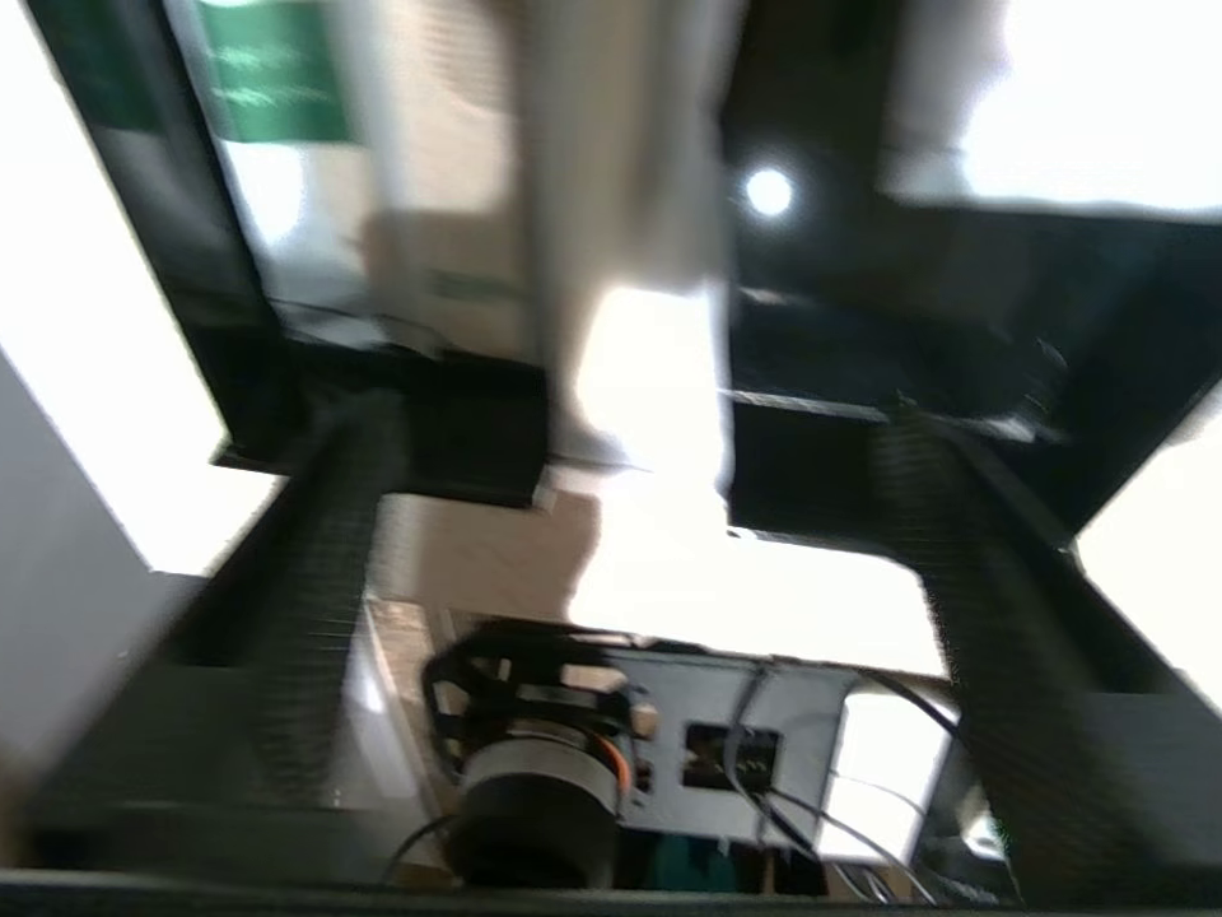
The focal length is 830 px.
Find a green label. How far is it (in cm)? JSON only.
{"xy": [281, 103], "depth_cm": 16.1}
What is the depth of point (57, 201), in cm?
21.9
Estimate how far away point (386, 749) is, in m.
0.983
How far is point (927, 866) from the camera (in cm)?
48.4
